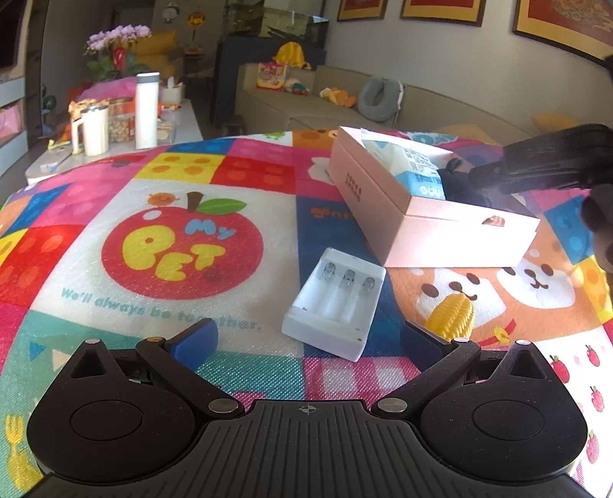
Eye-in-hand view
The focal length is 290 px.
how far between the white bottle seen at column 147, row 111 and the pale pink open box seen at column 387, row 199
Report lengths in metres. The distance is about 0.70 m.
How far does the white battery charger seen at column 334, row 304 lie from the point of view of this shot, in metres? Estimated at 0.17 m.
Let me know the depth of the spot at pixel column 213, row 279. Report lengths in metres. The camera is 0.19 m from the spot at pixel column 213, row 279.
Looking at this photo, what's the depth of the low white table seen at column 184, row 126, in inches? The low white table seen at column 184, row 126 sits about 36 in away.
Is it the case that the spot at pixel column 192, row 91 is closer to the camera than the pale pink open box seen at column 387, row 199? no
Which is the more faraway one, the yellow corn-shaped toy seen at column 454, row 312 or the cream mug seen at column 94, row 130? It's the cream mug.
